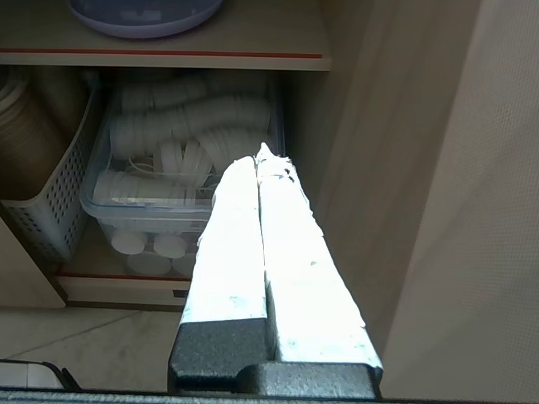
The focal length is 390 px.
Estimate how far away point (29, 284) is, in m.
0.634
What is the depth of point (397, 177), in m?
0.253
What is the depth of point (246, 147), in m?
0.647
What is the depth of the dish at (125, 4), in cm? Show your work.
True span ≈ 18.6 cm
Opposite edges: (68, 4), (222, 4)
Span in pixels = 222 - 68 = 154 px
Depth = focal length × true span / span in pixels = 390 × 18.6 / 154 = 47.1 cm
